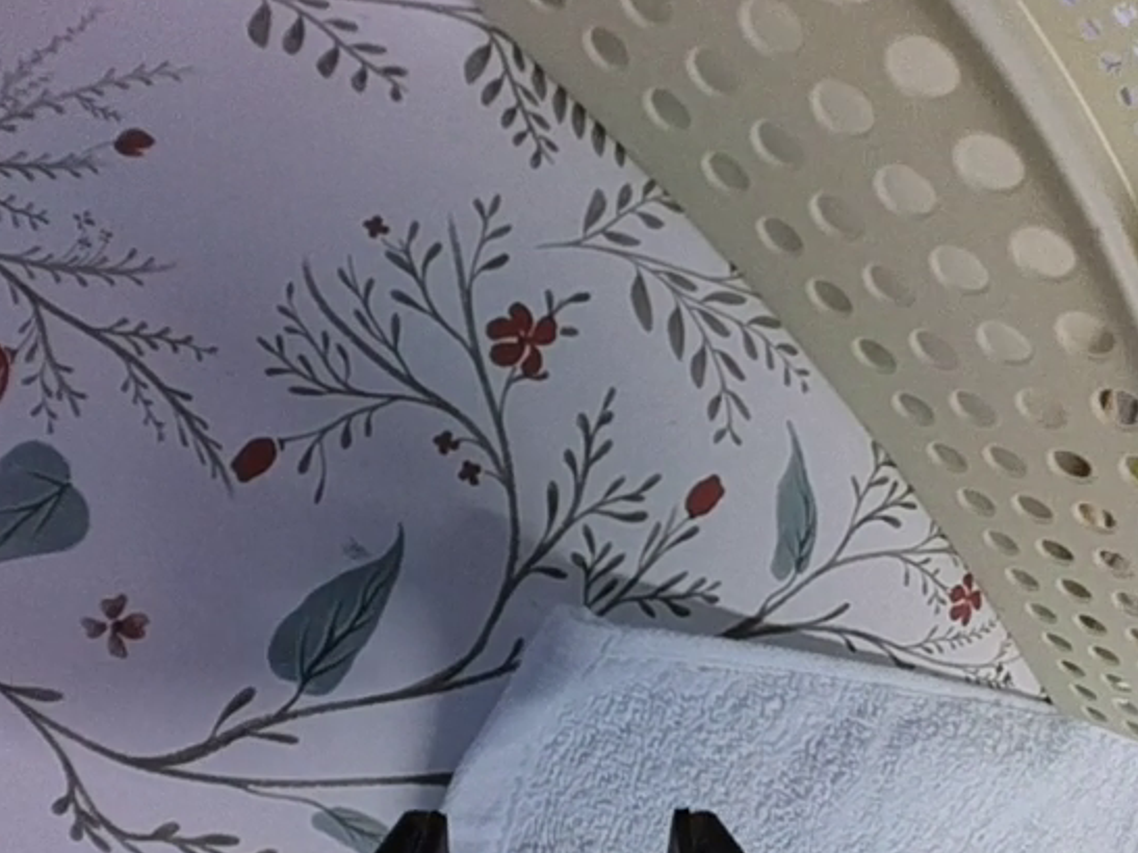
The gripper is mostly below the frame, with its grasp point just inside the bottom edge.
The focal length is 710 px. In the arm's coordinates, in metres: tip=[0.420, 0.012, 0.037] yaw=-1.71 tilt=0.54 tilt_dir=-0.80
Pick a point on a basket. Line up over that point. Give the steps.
Basket: at (964, 186)
Spot straight below the gripper: (496, 757)
Error right in the image ≈ 0.046 m
Error up in the image ≈ 0.090 m
Image right, in the arm's axes = (cos(yaw), sin(yaw)) = (cos(-1.71), sin(-1.71)) = (-0.139, -0.990)
Image up, in the arm's axes = (-sin(yaw), cos(yaw)) = (0.990, -0.139)
Move = error right · image right + error up · image up = 0.046 · (-0.139, -0.990) + 0.090 · (0.990, -0.139) = (0.083, -0.058) m
Target = tip + move = (0.420, 0.012) + (0.083, -0.058) = (0.503, -0.046) m
Distance to move = √(0.083² + (-0.058)²) = 0.101 m
Lined up already (within 0.02 m)? 0.101 ≥ 0.02, so no
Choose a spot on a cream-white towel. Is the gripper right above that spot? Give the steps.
Cream-white towel: at (960, 837)
Spot straight below the gripper: (496, 757)
Error right in the image ≈ 0.146 m
Error up in the image ≈ -0.061 m
Image right, in the arm's axes = (cos(yaw), sin(yaw)) = (cos(-1.71), sin(-1.71)) = (-0.139, -0.990)
Image up, in the arm's axes = (-sin(yaw), cos(yaw)) = (0.990, -0.139)
Move = error right · image right + error up · image up = 0.146 · (-0.139, -0.990) + (-0.061) · (0.990, -0.139) = (-0.081, -0.136) m
Target = tip + move = (0.420, 0.012) + (-0.081, -0.136) = (0.339, -0.124) m
Distance to move = √((-0.081)² + (-0.136)²) = 0.158 m
Lined up (within 0.02 m)? 0.158 ≥ 0.02, so no
